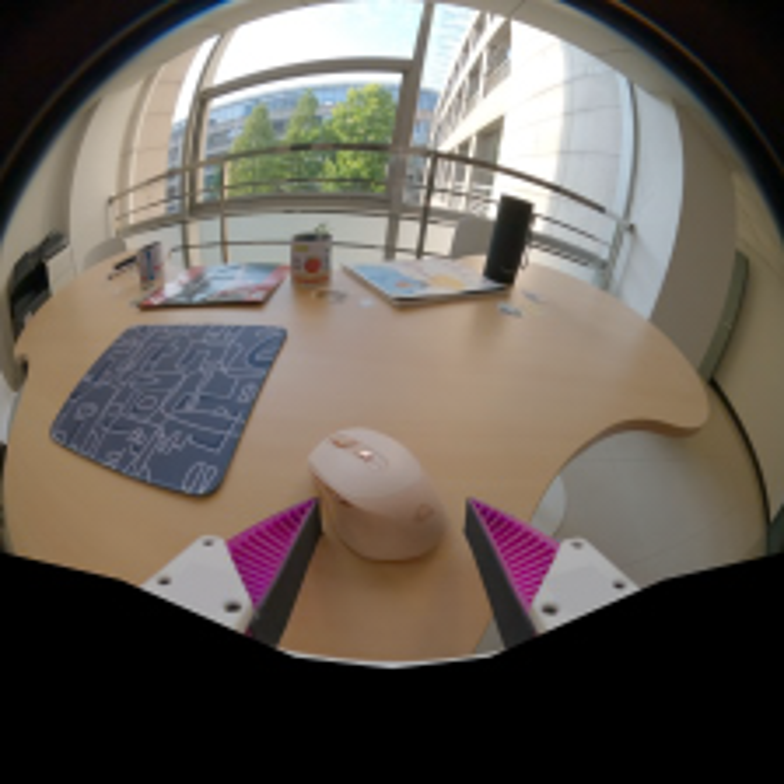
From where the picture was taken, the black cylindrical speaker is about 59 cm away.
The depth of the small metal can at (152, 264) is 50 cm.
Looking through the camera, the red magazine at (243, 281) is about 49 cm away.
